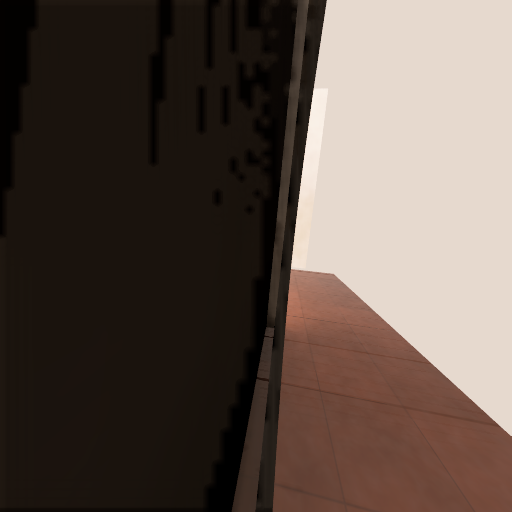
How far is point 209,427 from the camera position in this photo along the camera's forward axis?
16.9 cm

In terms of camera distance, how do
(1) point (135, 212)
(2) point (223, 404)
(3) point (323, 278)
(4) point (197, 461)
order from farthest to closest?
(3) point (323, 278)
(2) point (223, 404)
(4) point (197, 461)
(1) point (135, 212)

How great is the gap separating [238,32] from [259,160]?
14.9cm

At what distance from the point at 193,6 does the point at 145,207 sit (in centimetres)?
9.3

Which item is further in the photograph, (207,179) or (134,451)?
(207,179)

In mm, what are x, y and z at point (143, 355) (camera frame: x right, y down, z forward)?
(-44, 39, 72)

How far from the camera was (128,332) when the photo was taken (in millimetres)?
63

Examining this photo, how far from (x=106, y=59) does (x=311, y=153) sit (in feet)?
10.46

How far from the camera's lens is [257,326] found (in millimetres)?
545

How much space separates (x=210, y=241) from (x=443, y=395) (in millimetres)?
1149

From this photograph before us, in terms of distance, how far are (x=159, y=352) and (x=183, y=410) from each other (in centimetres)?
5.9

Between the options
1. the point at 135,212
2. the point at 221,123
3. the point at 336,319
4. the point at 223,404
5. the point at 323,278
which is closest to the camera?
the point at 135,212

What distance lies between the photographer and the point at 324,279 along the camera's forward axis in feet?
7.88

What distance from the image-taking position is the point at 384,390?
74.1 centimetres

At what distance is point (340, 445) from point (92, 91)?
0.82m

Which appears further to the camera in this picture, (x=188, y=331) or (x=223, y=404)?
(x=223, y=404)

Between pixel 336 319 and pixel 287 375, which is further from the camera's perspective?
pixel 336 319

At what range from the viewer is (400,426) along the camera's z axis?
0.60m

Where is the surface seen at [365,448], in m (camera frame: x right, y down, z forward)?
(0.317, 0.558, 0.533)

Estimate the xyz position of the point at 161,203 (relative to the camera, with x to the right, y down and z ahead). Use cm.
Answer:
(-3.7, -2.1, 7.3)

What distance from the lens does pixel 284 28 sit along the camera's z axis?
17.01 inches

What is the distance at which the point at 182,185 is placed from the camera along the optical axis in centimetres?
8.6

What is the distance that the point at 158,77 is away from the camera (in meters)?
0.06
